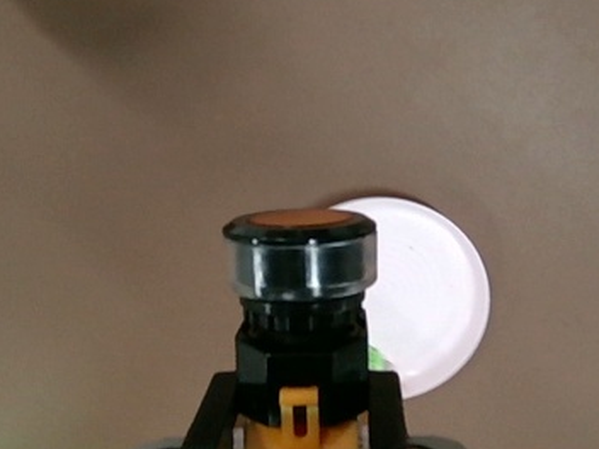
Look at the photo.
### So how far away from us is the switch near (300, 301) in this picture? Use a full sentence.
The switch near (300, 301) sits 0.142 m from the camera.

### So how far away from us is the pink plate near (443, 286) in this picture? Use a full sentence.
The pink plate near (443, 286) sits 0.566 m from the camera.

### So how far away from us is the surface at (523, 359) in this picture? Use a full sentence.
The surface at (523, 359) sits 0.585 m from the camera.

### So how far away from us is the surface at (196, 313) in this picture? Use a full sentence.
The surface at (196, 313) sits 0.591 m from the camera.

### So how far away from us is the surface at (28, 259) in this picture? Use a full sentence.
The surface at (28, 259) sits 0.585 m from the camera.

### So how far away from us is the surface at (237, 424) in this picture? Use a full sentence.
The surface at (237, 424) sits 0.151 m from the camera.

